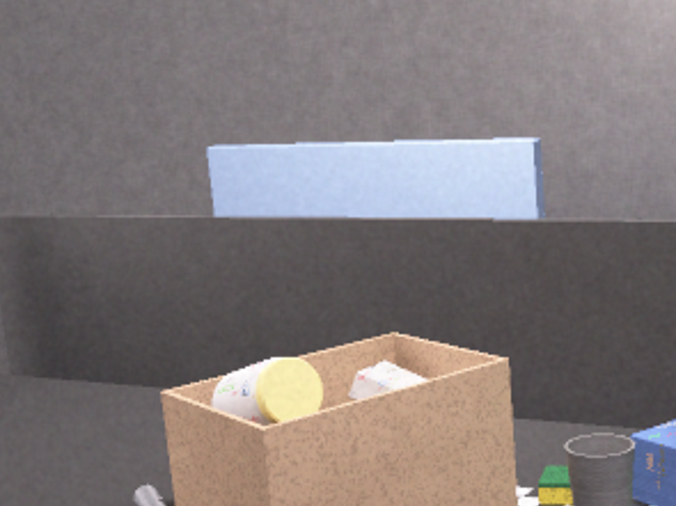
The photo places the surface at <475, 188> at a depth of 2.9 m.
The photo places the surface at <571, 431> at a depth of 1.6 m.
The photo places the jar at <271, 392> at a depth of 1.3 m.
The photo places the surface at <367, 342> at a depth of 1.5 m.
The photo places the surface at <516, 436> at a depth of 1.6 m.
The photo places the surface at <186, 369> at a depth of 2.3 m.
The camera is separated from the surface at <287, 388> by 1.3 m.
